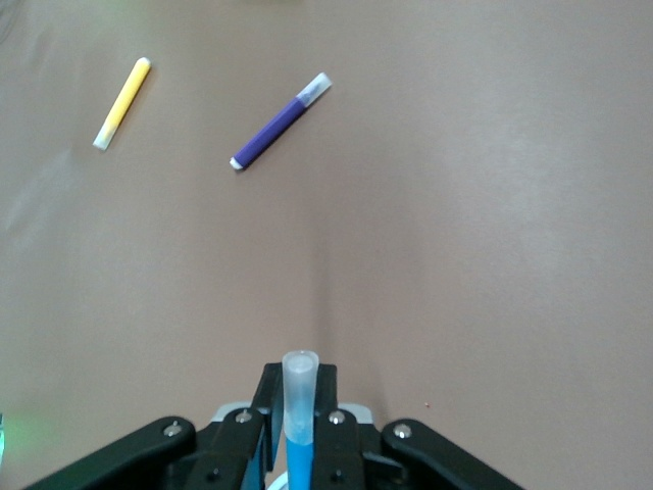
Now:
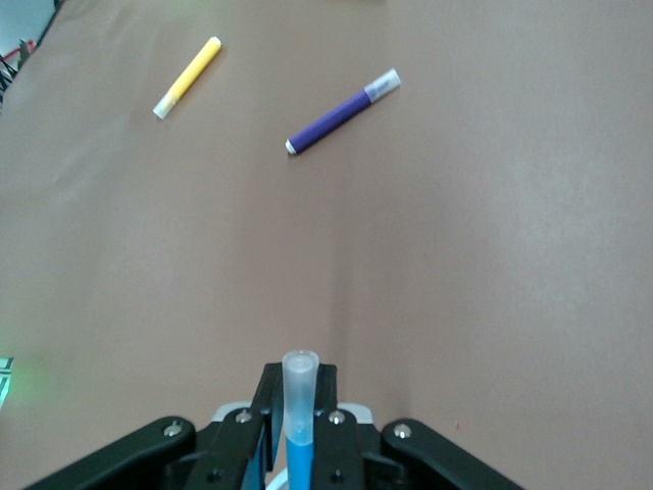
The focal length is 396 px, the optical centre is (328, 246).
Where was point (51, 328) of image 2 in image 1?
[35, 377]
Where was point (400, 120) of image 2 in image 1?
[336, 123]
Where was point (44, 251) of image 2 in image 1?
[11, 302]
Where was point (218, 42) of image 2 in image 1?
[147, 62]
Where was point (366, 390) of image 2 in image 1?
[343, 386]
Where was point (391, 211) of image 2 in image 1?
[340, 214]
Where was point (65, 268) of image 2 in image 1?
[37, 316]
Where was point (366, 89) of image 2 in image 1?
[299, 95]
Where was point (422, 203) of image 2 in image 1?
[368, 202]
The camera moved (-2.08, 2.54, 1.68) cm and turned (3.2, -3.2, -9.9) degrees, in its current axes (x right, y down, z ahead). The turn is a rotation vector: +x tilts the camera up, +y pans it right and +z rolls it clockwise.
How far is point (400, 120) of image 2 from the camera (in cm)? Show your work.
In image 1: (336, 123)
Lens distortion: small
Without the rotation = (336, 123) rotated by (-3.2, 3.2, 9.9) degrees = (377, 151)
Shift in y = 151 - 120 = 31 px
Pixels from centre = 151 - 246 = -95 px
Depth = (focal length · move down - pixels from centre · move ahead) / shift = (396 · 2.54 - (-95) · 1.68) / 31 = (1005.84 - (-159.6)) / 31 = 1165.44 / 31 = 37.6 cm
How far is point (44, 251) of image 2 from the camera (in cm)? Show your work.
In image 1: (11, 302)
Lens distortion: small
Without the rotation = (11, 302) rotated by (-3.2, 3.2, 9.9) degrees = (38, 270)
Shift in y = 270 - 251 = 19 px
Pixels from centre = 270 - 246 = 24 px
Depth = (focal length · move down - pixels from centre · move ahead) / shift = (396 · 2.54 - 24 · 1.68) / 19 = (1005.84 - 40.32) / 19 = 965.52 / 19 = 50.8 cm
